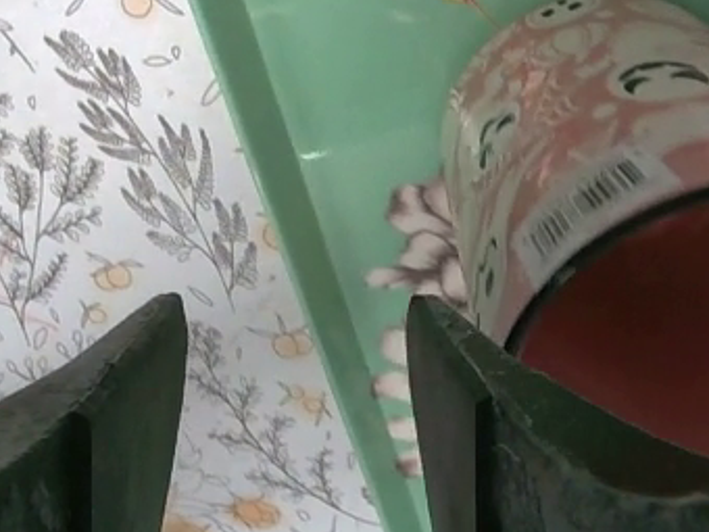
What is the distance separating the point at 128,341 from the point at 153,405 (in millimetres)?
12

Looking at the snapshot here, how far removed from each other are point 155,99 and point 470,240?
4.75 inches

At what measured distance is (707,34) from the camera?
19.7 cm

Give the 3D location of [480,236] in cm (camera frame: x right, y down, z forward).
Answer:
(2.6, -0.6, 17.2)

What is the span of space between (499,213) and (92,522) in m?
0.10

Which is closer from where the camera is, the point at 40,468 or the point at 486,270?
the point at 40,468

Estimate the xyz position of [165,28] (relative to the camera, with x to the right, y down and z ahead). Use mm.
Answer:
(-56, -71, 237)

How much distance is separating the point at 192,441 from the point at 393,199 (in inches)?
5.39

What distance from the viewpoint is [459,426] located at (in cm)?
10.7

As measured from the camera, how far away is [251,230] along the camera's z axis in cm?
27.7

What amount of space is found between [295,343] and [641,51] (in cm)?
16.8

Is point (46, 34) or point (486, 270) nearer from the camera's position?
point (486, 270)

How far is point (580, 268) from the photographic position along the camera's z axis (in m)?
0.14

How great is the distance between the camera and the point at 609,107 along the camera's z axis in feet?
0.52

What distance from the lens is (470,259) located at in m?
0.18

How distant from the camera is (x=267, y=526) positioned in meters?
0.36

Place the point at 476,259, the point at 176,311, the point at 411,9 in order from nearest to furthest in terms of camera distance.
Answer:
the point at 176,311
the point at 476,259
the point at 411,9

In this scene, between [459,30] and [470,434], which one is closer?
[470,434]

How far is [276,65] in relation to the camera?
0.787 ft

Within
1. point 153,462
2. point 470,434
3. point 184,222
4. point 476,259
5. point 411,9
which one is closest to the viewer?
point 470,434

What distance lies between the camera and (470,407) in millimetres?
100

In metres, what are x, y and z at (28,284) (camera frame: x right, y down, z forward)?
(-0.118, 0.007, 0.288)

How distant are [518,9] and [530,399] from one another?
6.42 inches
